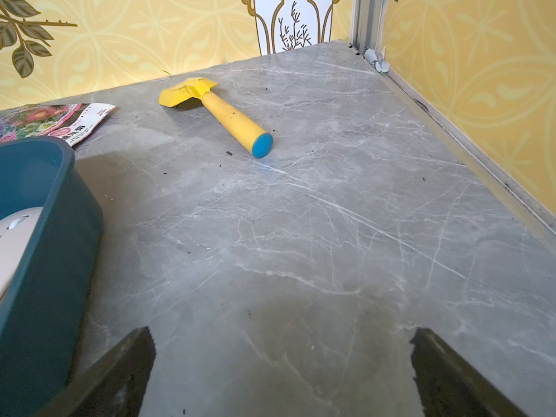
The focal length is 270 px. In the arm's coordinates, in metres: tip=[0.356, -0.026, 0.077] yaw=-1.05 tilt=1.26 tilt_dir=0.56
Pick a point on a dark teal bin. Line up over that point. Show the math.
Dark teal bin: pixel (7, 382)
Going straight down, the gripper lands at: (286, 390)
Gap right in the picture ≈ -0.113 m
Gap up in the picture ≈ -0.007 m (as if seen from straight overhead; perspective puts the point's pixel above the landing spot)
Picture right, in the arm's axes = (cos(yaw), sin(yaw)) = (cos(-1.05), sin(-1.05)) = (0.498, -0.867)
Picture up, in the arm's axes = (-sin(yaw), cos(yaw)) = (0.867, 0.498)
Move = gap right · picture right + gap up · picture up = -0.113 · (0.498, -0.867) + (-0.007) · (0.867, 0.498) = (-0.062, 0.094) m
Target = tip + move = (0.356, -0.026) + (-0.062, 0.094) = (0.294, 0.068) m
Distance to move = √((-0.062)² + 0.094²) = 0.113 m
Already lined up (within 0.02 m)? 0.113 ≥ 0.02, so no
